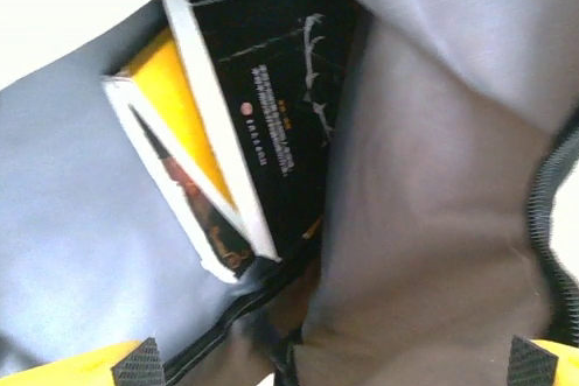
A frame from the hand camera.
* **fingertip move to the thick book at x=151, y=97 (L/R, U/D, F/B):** left 85 mm, up 19 mm, forward 144 mm
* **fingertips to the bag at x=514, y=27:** 128 mm
